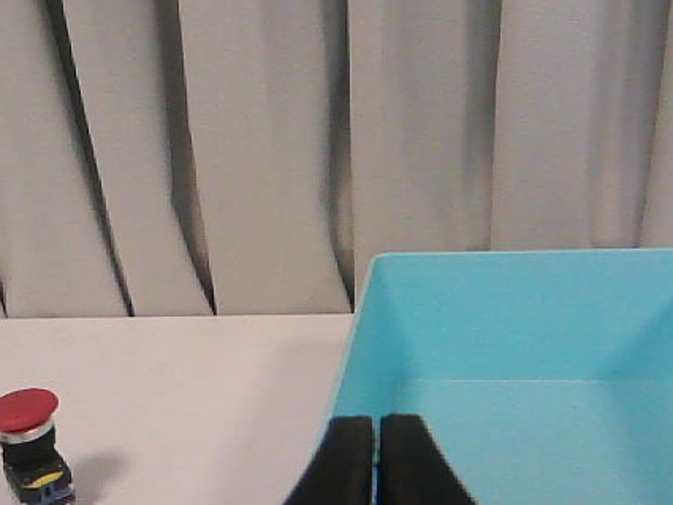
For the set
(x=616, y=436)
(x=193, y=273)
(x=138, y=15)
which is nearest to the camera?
(x=616, y=436)

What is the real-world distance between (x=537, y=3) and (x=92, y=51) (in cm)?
33.2

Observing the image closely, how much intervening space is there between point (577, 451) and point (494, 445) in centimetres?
5.1

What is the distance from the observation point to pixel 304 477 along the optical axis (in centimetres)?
9.2

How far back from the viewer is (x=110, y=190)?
66.7cm

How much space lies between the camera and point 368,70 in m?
0.592

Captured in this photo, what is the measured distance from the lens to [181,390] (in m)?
0.594

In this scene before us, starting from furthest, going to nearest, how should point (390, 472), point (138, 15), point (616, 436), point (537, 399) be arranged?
point (138, 15), point (537, 399), point (616, 436), point (390, 472)

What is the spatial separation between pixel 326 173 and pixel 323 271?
0.287 ft

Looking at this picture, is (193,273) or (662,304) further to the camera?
(193,273)

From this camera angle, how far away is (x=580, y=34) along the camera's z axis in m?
0.561

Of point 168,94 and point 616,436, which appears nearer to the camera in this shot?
point 616,436

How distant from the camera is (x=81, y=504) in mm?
477

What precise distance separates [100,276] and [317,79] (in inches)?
10.55

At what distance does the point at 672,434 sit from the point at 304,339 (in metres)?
0.297

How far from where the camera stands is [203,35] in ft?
1.964

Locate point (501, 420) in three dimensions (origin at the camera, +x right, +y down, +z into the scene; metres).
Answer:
(0.110, 0.112, 0.514)

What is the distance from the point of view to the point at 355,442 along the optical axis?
101 mm

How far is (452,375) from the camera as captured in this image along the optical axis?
56.4 cm

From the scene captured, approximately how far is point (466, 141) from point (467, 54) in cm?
6.8

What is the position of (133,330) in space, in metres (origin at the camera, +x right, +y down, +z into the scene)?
(-0.177, 0.068, 0.692)

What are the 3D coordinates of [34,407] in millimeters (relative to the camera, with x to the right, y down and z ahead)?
(-167, 86, 440)
